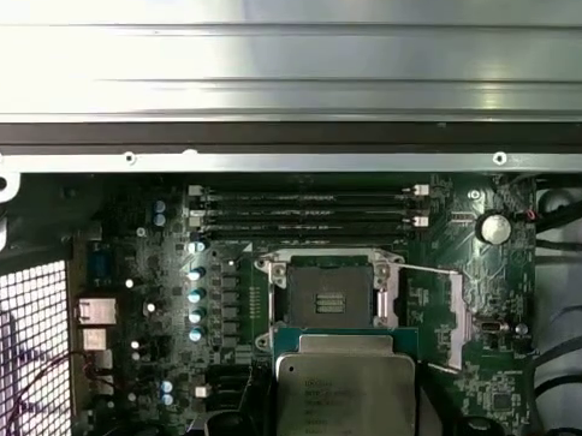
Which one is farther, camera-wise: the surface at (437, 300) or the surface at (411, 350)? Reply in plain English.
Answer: The surface at (437, 300) lies farther out.
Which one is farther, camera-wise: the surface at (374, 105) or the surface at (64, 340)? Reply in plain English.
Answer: The surface at (374, 105) lies farther out.
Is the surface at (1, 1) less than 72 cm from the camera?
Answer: Yes.
